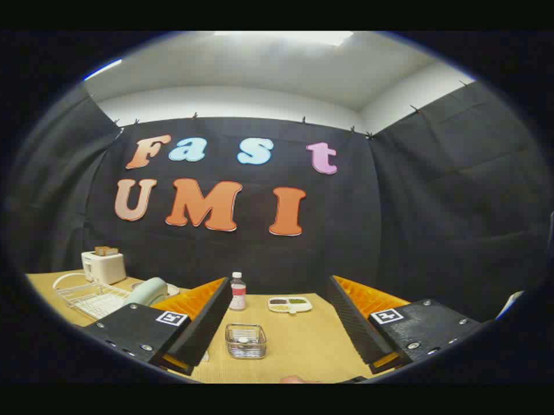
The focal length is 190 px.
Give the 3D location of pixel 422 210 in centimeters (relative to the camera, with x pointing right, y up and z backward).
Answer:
(71.9, -0.5, -73.0)

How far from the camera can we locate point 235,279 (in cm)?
55.6

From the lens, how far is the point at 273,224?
34.84 inches

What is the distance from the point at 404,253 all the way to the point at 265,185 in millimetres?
820

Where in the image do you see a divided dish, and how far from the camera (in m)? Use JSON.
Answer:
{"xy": [289, 304], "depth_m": 0.641}

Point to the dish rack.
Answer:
(94, 297)

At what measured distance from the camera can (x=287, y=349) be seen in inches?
13.58

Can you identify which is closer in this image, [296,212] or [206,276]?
[206,276]

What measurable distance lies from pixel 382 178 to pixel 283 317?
1008 millimetres

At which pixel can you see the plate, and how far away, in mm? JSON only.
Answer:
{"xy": [172, 290], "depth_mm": 623}

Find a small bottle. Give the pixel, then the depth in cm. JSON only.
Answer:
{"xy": [238, 291], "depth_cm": 53.5}

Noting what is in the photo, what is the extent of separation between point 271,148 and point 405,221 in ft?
2.810

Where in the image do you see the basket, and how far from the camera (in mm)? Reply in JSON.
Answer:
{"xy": [245, 340], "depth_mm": 342}

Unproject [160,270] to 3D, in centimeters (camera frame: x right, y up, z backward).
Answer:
(-55.2, -33.6, -72.2)

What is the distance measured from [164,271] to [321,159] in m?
1.079

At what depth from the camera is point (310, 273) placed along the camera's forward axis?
0.839 meters

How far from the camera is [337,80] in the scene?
130.9cm

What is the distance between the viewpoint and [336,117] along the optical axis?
1479mm

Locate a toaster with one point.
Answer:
(103,266)

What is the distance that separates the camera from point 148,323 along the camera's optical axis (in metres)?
0.057

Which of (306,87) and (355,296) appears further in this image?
(306,87)

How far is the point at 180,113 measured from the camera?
46.54 inches

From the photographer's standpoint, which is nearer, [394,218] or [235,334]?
[235,334]
